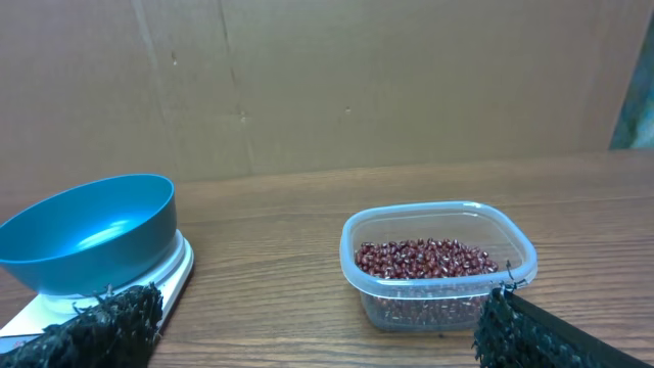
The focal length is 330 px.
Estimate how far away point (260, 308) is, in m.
0.339
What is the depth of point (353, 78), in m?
0.568
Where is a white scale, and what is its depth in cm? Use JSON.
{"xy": [48, 311], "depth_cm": 32.9}
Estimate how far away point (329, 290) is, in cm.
35.1
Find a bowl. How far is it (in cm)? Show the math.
Pixel: (412, 305)
Opposite edges: (343, 271), (537, 261)
Size in the image = sqrt((537 - 343)^2 + (271 - 261)^2) = 194 px
Real size ≈ 15.1 cm
Distance from the camera = focal length * real size / size in the image = 330 * 15.1 / 194 = 25.7 cm
